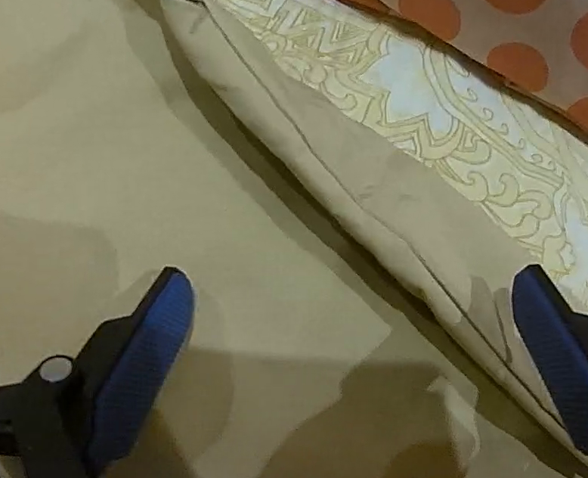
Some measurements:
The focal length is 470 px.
i need the depth for pixel (x=304, y=94)
[A] 13 inches
[B] 28 inches
[C] 6 inches

C

Guess how far pixel (x=445, y=349) is from the lens.
[A] 3 inches
[B] 8 inches
[C] 5 inches

C

How far is pixel (x=178, y=252) to pixel (x=584, y=336)?
[A] 8 inches
[B] 4 inches

B

For this image, determine the depth of pixel (x=584, y=336). Round it.

3 inches

Can you tell how far pixel (x=416, y=119) is from the camera?
[A] 4 inches
[B] 6 inches

B

Is pixel (x=178, y=252) less than 7.6 inches out from the lens?
[A] Yes
[B] No

A

